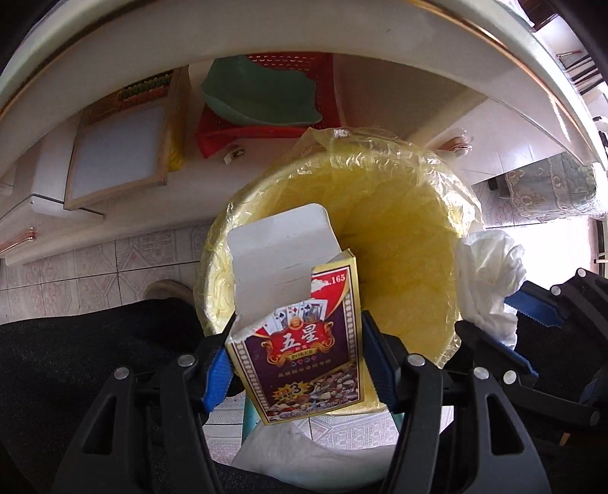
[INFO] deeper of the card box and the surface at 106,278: The surface at 106,278.
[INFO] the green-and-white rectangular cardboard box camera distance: Not in this picture.
